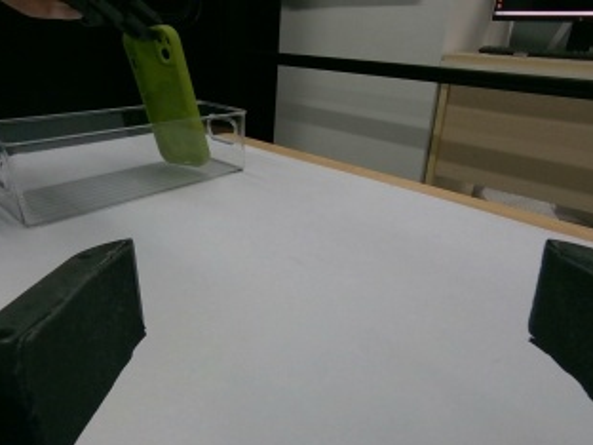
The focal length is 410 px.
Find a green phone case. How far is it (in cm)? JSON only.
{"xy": [156, 58], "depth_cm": 44.0}
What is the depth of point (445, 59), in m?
1.378
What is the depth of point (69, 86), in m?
1.107
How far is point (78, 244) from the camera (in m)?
0.334
